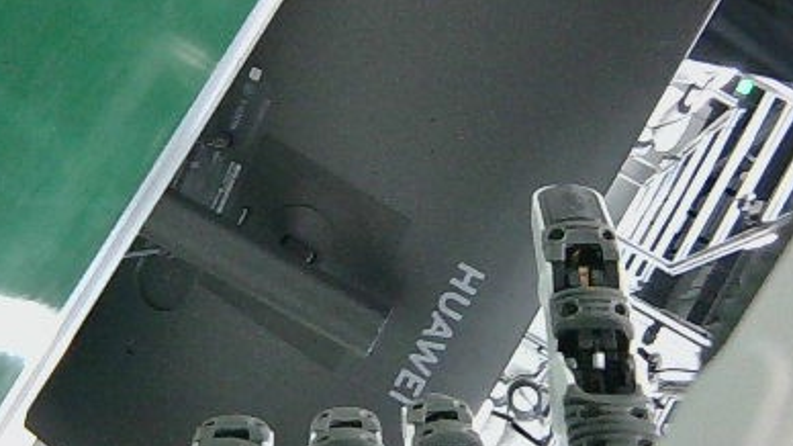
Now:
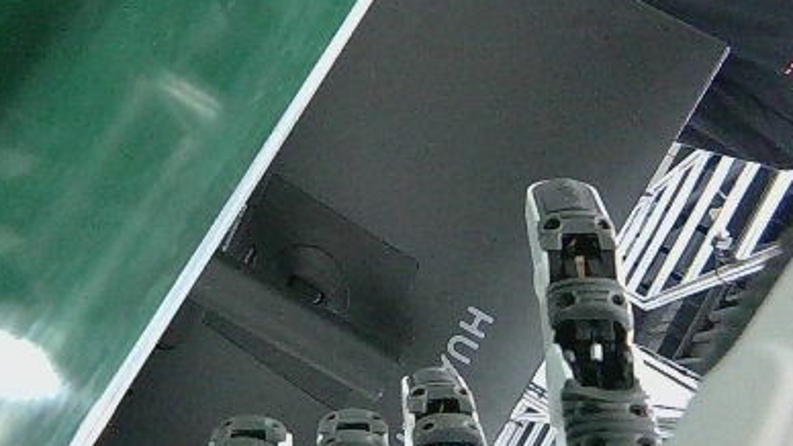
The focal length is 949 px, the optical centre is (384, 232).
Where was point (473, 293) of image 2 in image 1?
[464, 248]
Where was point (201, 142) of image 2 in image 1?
[118, 76]
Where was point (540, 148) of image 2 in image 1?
[528, 100]
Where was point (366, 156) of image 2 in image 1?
[355, 113]
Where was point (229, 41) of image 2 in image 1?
out of view
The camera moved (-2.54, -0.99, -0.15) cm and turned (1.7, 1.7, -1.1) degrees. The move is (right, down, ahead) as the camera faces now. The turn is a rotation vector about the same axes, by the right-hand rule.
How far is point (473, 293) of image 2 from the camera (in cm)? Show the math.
Match in image 1: (464, 248)
Lens distortion: small
Without the rotation = (464, 248) rotated by (-1.7, -1.7, 1.1) degrees = (435, 277)
Shift in x = 435 − 473 = -38 px
Pixels from centre = 435 − 384 = 51 px
Depth = (focal length × move right − pixels from centre × move ahead) ÷ shift = (949 × (-2.54) − 51 × (-0.15)) ÷ (-38) = (-2410.46 − (-7.65)) ÷ (-38) = -2402.81 ÷ (-38) = 63.2 cm
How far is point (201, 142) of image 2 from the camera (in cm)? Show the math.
Match in image 1: (118, 76)
Lens distortion: small
Without the rotation = (118, 76) rotated by (-1.7, -1.7, 1.1) degrees = (91, 98)
Shift in x = 91 − 201 = -110 px
Pixels from centre = 91 − 384 = -293 px
Depth = (focal length × move right − pixels from centre × move ahead) ÷ shift = (949 × (-2.54) − (-293) × (-0.15)) ÷ (-110) = (-2410.46 − 43.95) ÷ (-110) = -2454.41 ÷ (-110) = 22.3 cm
